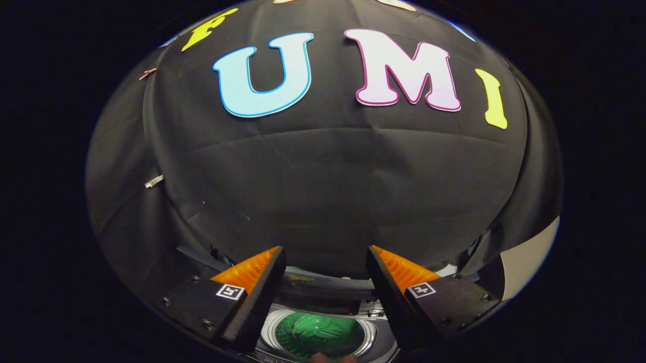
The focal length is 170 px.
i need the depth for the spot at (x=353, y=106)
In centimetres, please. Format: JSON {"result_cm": 37.4}
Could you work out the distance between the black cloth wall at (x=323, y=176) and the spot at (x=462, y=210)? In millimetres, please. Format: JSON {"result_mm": 615}
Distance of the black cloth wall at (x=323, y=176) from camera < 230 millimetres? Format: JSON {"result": false}
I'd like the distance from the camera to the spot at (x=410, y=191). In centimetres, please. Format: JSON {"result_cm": 49.9}
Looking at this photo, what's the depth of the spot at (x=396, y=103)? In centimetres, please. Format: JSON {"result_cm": 35.9}
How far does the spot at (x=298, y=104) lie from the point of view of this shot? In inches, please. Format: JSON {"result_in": 14.8}
